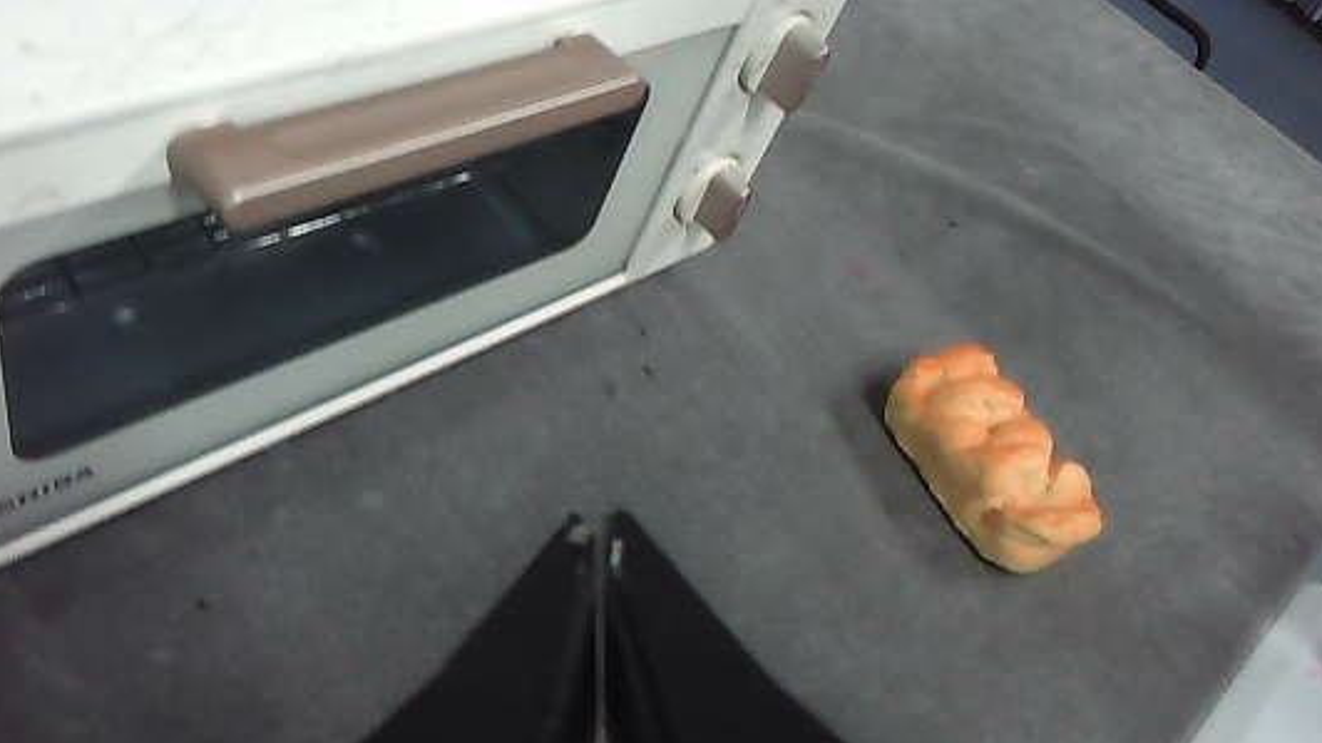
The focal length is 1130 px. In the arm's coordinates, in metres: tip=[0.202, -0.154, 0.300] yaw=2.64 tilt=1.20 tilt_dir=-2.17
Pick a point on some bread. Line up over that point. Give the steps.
Bread: at (995, 453)
Spot straight below the gripper: below the image
Gap right in the image ≈ 0.233 m
Gap up in the image ≈ 0.239 m
Image right, in the arm's axes = (cos(yaw), sin(yaw)) = (cos(2.64), sin(2.64)) = (-0.877, 0.481)
Image up, in the arm's axes = (-sin(yaw), cos(yaw)) = (-0.481, -0.877)
Move = gap right × image right + gap up × image up = 0.233 × (-0.877, 0.481) + 0.239 × (-0.481, -0.877) = (-0.319, -0.098) m
Target = tip + move = (0.202, -0.154) + (-0.319, -0.098) = (-0.117, -0.252) m
Distance to move = √((-0.319)² + (-0.098)²) = 0.334 m
Lined up before moving (within 0.02 m)? 0.334 ≥ 0.02, so no
